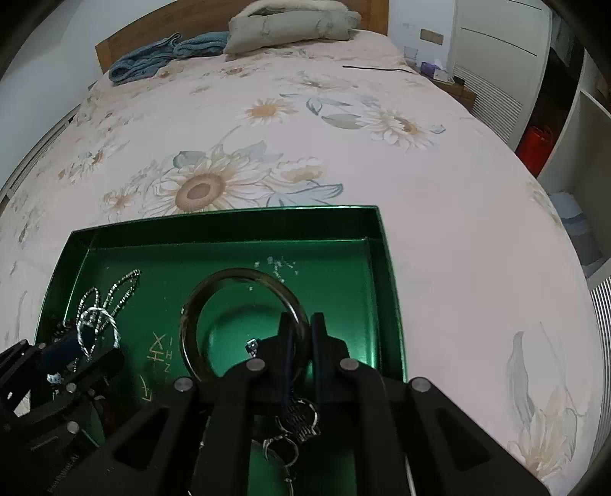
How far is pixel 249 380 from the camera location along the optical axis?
0.224 feet

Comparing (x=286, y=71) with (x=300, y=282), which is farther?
(x=286, y=71)

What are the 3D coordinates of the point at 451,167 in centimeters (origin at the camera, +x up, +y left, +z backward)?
(10.5, -17.4, -22.0)

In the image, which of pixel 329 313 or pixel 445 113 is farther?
pixel 445 113

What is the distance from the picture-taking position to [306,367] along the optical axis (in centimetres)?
10.8

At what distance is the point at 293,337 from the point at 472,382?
0.12 meters

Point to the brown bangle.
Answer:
(240, 305)

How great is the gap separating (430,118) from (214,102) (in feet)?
1.30

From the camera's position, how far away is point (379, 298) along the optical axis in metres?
0.13

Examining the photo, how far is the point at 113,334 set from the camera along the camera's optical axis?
132mm

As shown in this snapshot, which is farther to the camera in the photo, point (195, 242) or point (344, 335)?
point (195, 242)

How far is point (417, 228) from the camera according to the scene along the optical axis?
0.17 metres

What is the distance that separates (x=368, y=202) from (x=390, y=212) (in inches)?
0.81

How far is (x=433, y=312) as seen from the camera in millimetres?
133

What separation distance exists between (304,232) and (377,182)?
9.5cm

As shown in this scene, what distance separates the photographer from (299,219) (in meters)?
0.15

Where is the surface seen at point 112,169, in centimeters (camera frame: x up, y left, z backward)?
(14.0, 30.4, -26.4)

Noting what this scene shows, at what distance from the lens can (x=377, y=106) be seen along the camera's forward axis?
313 millimetres
